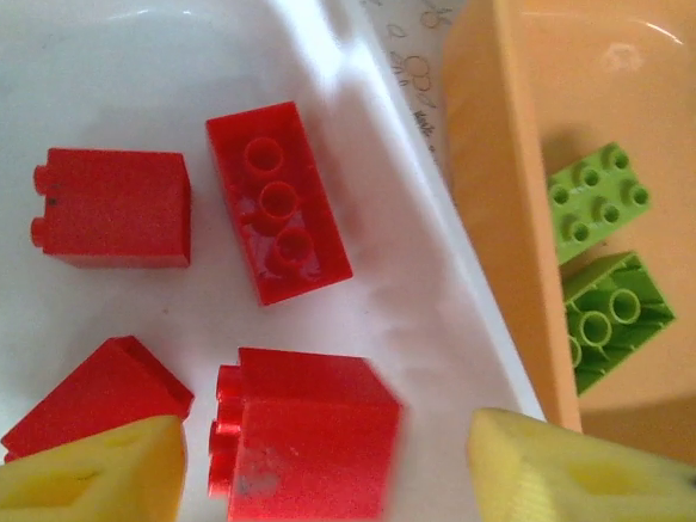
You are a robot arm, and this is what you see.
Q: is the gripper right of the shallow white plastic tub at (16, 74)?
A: yes
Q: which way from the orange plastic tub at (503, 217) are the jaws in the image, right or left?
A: left
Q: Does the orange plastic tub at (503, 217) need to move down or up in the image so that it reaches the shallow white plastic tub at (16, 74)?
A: up
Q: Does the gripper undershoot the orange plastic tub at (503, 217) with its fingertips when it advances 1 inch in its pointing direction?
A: yes
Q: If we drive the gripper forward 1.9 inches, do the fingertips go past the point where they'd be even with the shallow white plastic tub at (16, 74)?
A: no
